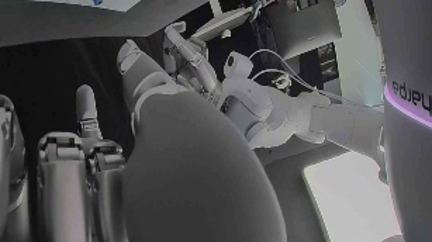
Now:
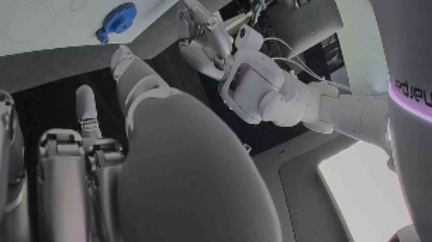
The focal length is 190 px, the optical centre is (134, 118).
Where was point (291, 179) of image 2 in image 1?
[276, 179]
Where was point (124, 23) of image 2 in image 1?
out of view
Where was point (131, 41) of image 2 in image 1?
[127, 10]
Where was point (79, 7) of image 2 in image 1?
out of view
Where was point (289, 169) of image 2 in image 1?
[274, 169]
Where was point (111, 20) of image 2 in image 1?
out of view
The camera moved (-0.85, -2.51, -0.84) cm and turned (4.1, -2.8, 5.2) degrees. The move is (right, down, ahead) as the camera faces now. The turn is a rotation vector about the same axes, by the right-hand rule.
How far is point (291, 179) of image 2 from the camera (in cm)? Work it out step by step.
In image 1: (276, 179)
Lens distortion: too large to triangulate
Estimated depth ≈ 158.9 cm
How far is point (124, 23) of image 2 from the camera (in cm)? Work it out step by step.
In image 1: out of view, so can't triangulate
Estimated depth ≈ 29.9 cm
